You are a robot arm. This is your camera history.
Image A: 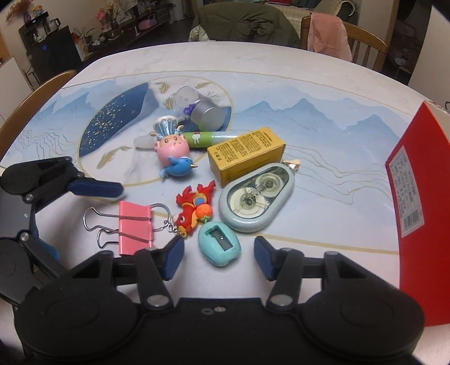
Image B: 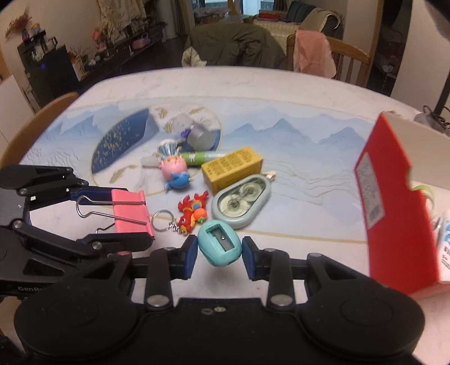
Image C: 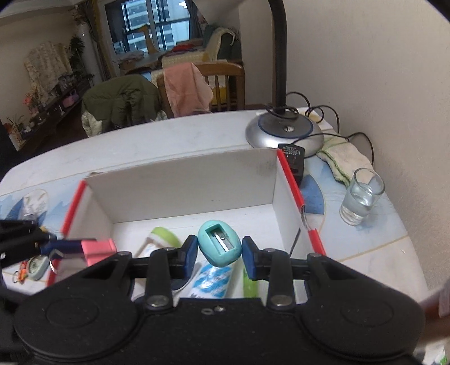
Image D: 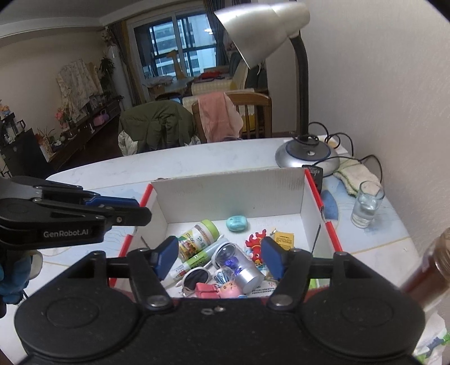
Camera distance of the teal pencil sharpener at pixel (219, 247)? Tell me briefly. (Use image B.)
141 millimeters, roughly.
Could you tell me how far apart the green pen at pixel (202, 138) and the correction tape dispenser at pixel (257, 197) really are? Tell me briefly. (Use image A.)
Roughly 91 millimeters.
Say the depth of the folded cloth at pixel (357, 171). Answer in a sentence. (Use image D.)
The folded cloth at pixel (357, 171) sits about 450 millimeters away.
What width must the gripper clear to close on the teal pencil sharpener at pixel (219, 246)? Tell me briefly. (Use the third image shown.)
Around 27 millimeters across.
